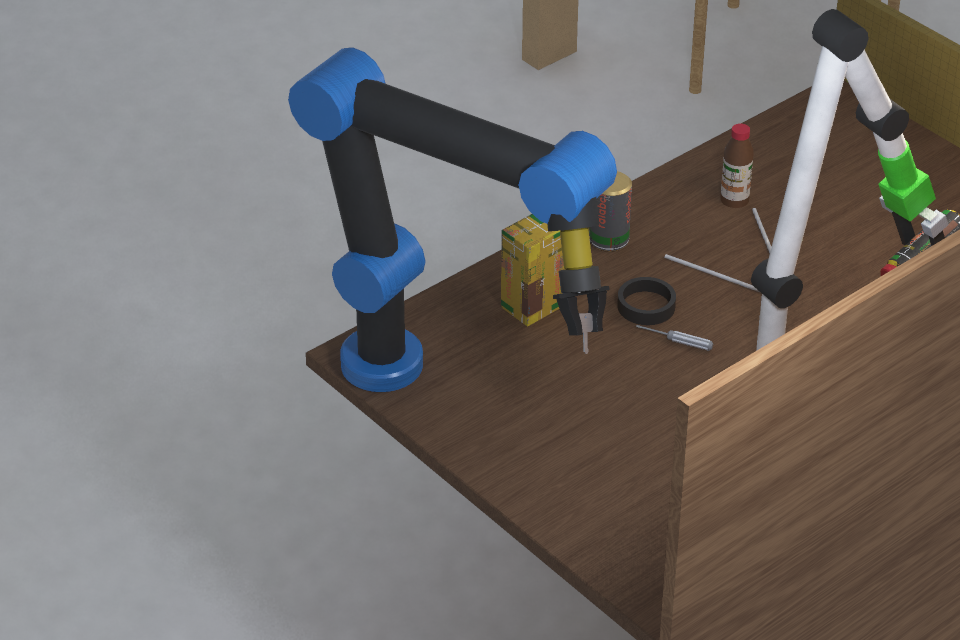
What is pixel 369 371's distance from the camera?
3.578m

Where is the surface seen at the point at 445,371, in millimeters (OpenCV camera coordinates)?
(-53, 79, 3631)

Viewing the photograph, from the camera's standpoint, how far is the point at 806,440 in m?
3.126

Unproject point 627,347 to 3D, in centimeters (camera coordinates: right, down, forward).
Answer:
(23.0, 4.3, 367.5)

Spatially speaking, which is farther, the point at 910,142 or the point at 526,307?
the point at 910,142

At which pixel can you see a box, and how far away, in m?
(530,269), 3.642 m

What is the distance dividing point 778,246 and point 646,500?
1.367ft

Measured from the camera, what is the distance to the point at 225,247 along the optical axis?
195.10 inches

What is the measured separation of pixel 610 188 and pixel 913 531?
74.3 cm

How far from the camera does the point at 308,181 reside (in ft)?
16.844

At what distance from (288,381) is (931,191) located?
5.052 feet

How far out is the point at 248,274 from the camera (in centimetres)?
488.6

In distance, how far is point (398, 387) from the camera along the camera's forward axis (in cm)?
359.1

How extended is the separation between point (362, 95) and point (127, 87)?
7.220 feet

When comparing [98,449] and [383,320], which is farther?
[98,449]

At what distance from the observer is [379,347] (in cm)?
356.6

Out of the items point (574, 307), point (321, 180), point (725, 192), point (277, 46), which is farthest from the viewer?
point (277, 46)

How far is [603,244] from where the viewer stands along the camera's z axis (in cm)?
384.7
